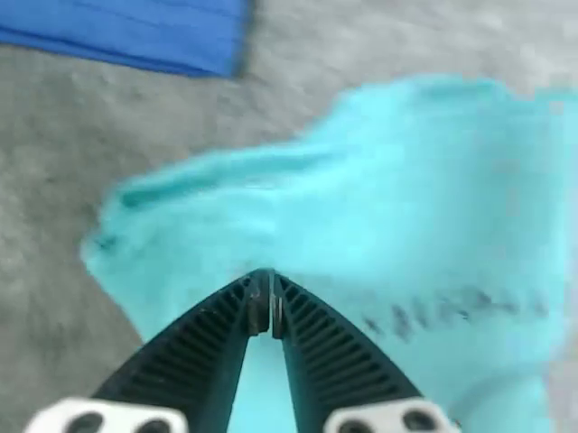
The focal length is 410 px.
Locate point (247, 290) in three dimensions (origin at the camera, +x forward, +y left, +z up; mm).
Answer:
(122, 15, -22)

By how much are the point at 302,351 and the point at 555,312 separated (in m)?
0.12

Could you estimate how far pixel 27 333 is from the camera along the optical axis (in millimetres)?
157

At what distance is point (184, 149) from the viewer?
13.8cm

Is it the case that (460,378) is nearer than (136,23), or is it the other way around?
(136,23)

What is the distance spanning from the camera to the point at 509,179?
14.8 centimetres

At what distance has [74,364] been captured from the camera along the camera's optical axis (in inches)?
6.43

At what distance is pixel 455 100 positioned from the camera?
0.449ft

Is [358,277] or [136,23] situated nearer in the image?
[136,23]

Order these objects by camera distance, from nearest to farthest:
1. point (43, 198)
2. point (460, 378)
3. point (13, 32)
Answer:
point (13, 32)
point (43, 198)
point (460, 378)

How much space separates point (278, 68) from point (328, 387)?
96mm

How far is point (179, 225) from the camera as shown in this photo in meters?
0.14

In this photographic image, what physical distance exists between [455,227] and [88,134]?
13.0 centimetres

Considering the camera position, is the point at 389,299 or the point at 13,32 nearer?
the point at 13,32

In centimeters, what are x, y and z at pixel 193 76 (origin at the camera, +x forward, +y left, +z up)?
(13.0, 3.3, 4.5)

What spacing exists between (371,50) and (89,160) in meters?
0.10

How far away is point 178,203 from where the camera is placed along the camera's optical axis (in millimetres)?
136

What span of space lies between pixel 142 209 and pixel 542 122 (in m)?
0.14

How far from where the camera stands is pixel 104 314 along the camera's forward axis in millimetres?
157

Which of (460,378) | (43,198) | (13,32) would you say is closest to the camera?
(13,32)

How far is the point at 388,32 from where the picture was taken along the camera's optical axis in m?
0.13

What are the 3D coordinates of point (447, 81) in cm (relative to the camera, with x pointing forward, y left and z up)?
(13.4, -4.9, 4.5)

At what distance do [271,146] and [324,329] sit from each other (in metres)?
0.06
